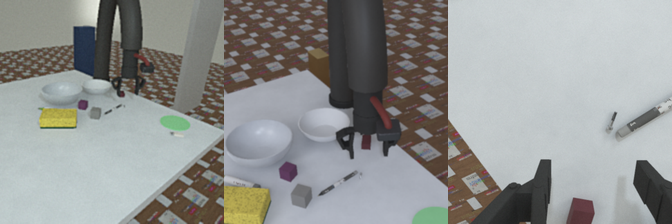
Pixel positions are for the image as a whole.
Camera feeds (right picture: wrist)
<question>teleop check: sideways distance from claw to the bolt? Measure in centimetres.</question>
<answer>right 2.1 cm</answer>
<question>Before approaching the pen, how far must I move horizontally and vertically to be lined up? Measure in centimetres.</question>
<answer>right 6.7 cm, up 4.8 cm</answer>
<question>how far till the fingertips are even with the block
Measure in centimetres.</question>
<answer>2.2 cm</answer>
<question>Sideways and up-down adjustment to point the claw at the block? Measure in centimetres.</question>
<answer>left 0.6 cm, down 6.4 cm</answer>
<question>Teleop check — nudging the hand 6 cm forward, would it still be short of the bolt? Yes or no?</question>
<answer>no</answer>
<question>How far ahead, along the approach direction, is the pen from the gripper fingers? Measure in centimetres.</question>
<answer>2.8 cm</answer>
